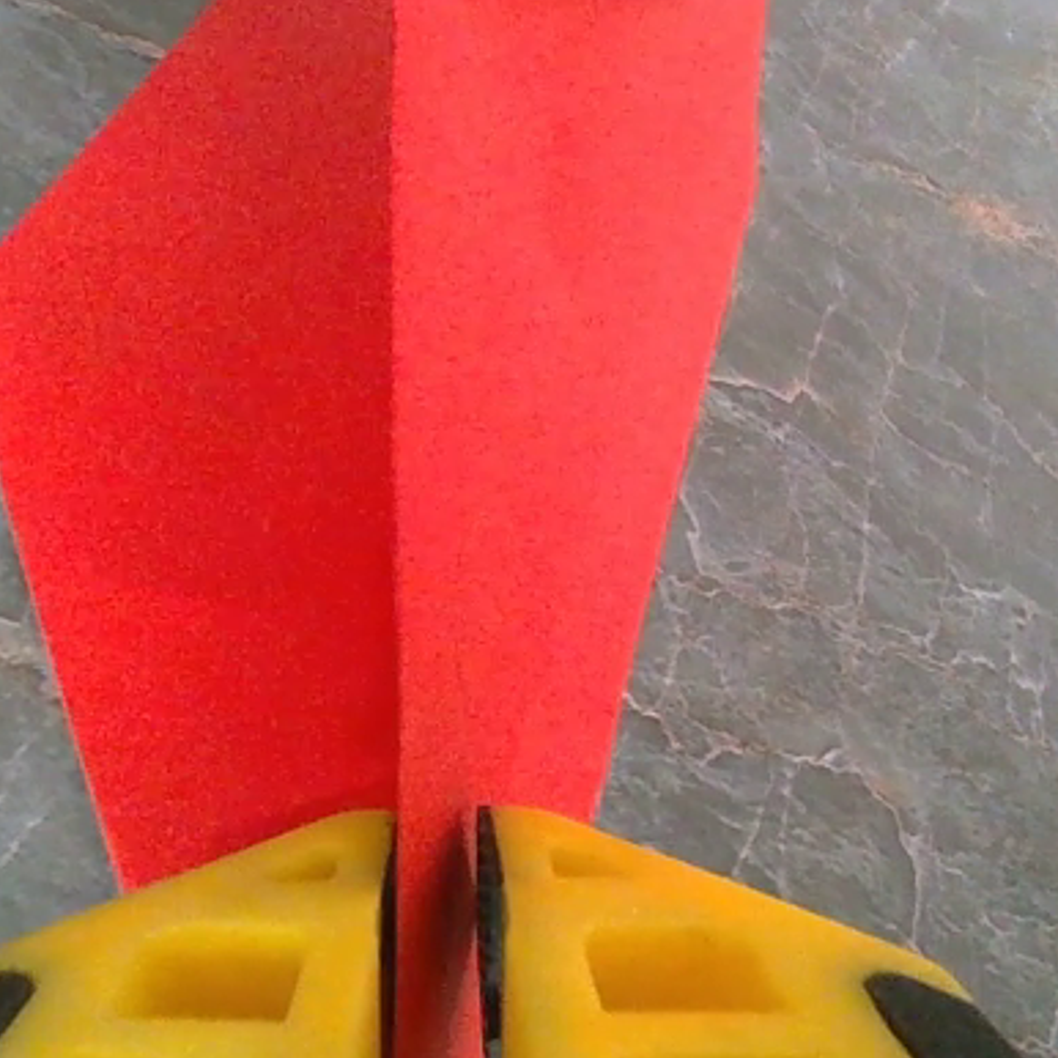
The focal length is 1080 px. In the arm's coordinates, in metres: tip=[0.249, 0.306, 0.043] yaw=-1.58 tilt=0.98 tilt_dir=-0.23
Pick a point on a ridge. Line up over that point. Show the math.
Ridge: pixel (546, 357)
Spot straight below the gripper: (451, 860)
Error right in the picture ~ 0.014 m
Error up in the picture ~ 0.060 m
Picture right, in the arm's axes = (cos(yaw), sin(yaw)) = (cos(-1.58), sin(-1.58)) = (-0.009, -1.000)
Picture up, in the arm's axes = (-sin(yaw), cos(yaw)) = (1.000, -0.009)
Move = error right * picture right + error up * picture up = 0.014 * (-0.009, -1.000) + 0.060 * (1.000, -0.009) = (0.060, -0.015) m
Goal = tip + move = (0.249, 0.306) + (0.060, -0.015) = (0.309, 0.291) m
Length of the move = sqrt(0.060**2 + (-0.015)**2) = 0.062 m
Lined up before the move (within 0.02 m)? 0.062 >= 0.02, so no
